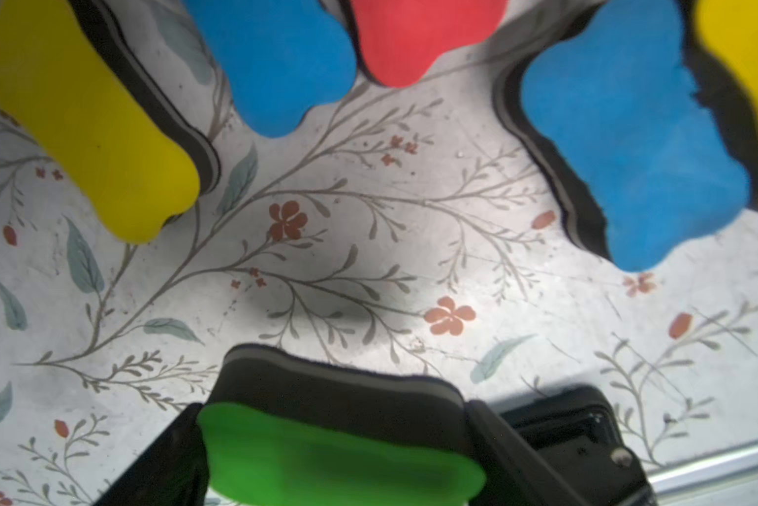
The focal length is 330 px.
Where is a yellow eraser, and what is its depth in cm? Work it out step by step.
Pixel: (54, 65)
Opposite edges: (41, 146), (135, 59)
Size in the image = √((135 − 41)² + (146 − 59)²) = 128 px
Actual size ≈ 3.7 cm
Distance = focal length × actual size / size in the image = 330 × 3.7 / 128 = 9.5 cm
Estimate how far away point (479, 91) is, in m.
0.105
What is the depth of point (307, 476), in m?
0.076
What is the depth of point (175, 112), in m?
0.111
